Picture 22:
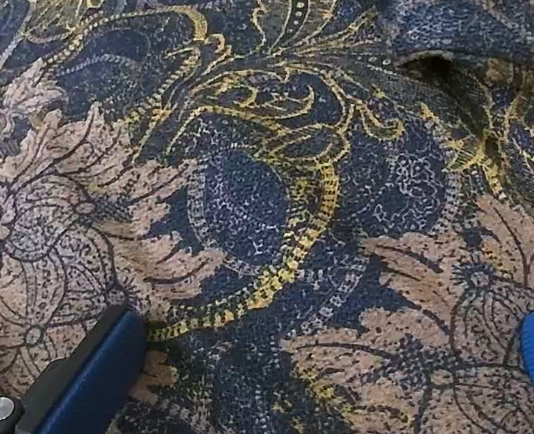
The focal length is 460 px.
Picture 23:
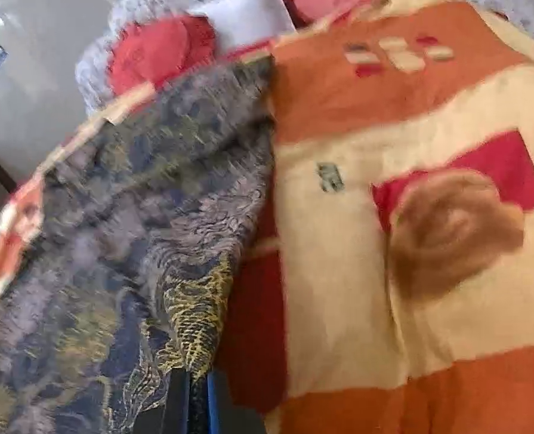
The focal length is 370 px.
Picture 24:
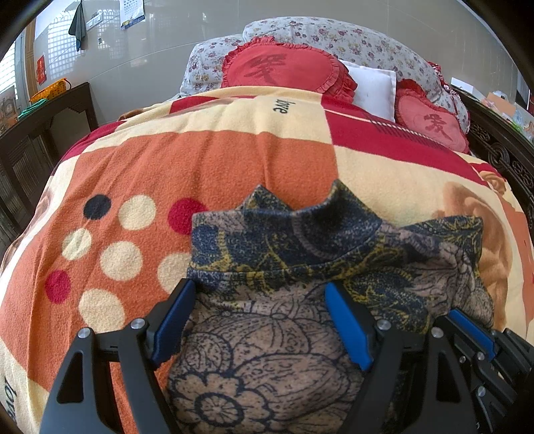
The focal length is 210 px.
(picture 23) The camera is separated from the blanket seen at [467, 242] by 234 mm.
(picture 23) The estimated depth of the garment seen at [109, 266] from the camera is 326 mm.
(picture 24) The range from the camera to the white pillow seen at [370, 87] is 458 mm.
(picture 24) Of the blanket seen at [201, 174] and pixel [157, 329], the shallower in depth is pixel [157, 329].
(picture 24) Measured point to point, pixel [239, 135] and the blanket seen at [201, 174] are 53 mm apart.
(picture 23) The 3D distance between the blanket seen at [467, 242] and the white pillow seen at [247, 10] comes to 907 mm.
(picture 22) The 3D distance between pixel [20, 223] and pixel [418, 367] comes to 128 mm.
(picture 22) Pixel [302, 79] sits 150 mm from the camera.
